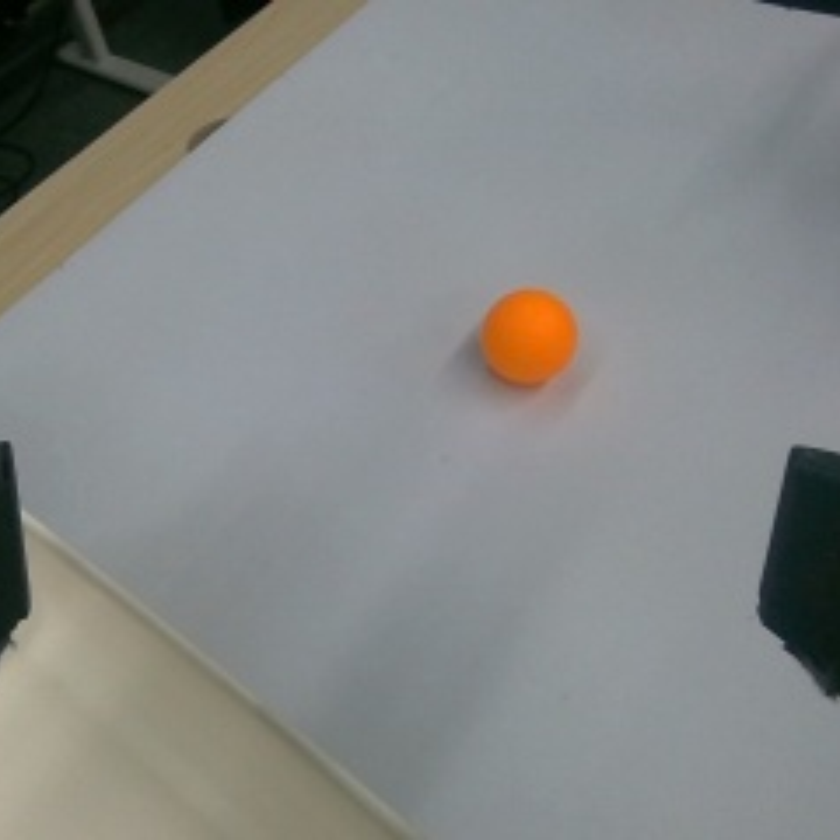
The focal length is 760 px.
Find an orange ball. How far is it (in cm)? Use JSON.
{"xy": [530, 330], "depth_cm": 31.4}
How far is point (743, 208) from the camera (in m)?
0.389
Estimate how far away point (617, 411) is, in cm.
33.1
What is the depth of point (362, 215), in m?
0.426
